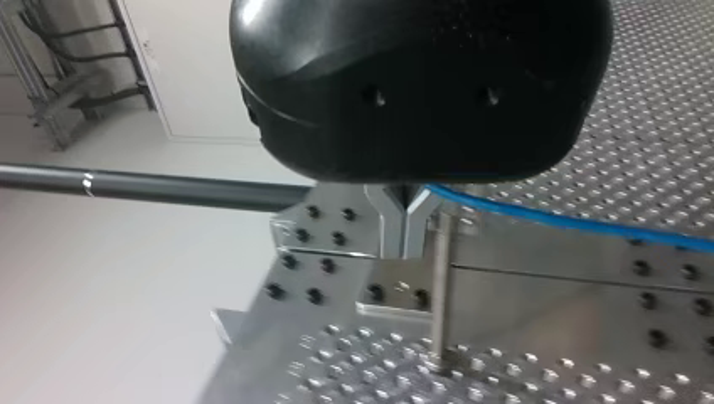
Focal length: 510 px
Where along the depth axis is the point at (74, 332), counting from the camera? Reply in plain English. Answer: I'd estimate 1.28 m.
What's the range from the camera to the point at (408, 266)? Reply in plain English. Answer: It's 0.36 m away.
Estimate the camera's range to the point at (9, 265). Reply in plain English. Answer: 1.50 m, roughly.
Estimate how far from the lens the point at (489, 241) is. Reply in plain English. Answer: Roughly 0.38 m from the viewpoint.
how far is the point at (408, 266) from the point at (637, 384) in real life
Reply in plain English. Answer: Estimated: 0.15 m.
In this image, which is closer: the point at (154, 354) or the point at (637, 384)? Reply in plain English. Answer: the point at (637, 384)
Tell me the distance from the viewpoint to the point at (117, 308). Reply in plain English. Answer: Roughly 1.34 m from the viewpoint.
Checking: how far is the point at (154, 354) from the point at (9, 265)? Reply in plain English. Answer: About 0.64 m apart.
